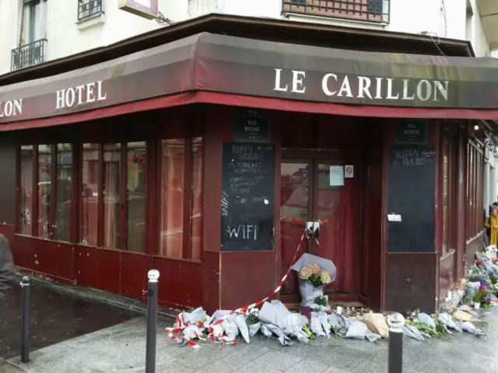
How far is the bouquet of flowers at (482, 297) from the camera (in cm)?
720.7
